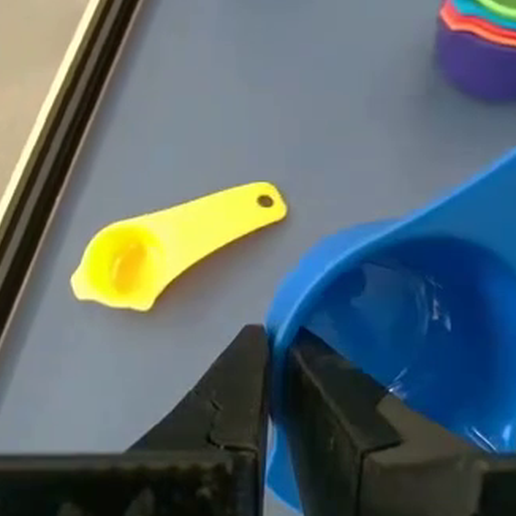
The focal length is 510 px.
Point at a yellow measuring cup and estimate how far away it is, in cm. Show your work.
Pixel: (140, 252)
Edges: (80, 299), (254, 182)
Size in pixels = √((254 − 80)² + (299 − 182)²) = 210 px
Physical size ≈ 12.9 cm
Distance = focal length × physical size ÷ size in pixels = 510 × 12.9 ÷ 210 = 31.3 cm
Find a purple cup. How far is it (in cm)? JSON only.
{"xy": [499, 72], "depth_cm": 29.1}
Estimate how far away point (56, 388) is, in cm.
30.9
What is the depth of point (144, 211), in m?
0.336
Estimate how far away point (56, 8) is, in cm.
164.0
